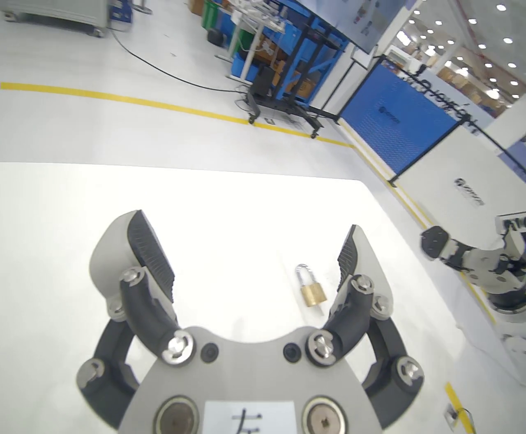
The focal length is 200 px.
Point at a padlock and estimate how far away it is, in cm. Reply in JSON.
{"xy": [313, 294], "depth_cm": 34.1}
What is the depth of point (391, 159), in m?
2.861
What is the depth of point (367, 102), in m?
3.010
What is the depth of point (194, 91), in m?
2.026
